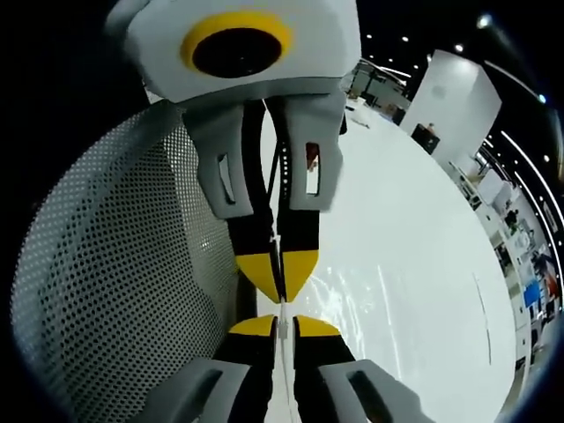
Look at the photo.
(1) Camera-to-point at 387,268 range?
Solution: 24.2 cm
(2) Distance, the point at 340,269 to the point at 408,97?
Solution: 333.9 cm
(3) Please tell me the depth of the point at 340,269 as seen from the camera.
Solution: 22.3 cm
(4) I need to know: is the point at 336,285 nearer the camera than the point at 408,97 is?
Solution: Yes
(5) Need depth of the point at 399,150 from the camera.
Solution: 67.6 cm
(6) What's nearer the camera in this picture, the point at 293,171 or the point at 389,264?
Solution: The point at 293,171
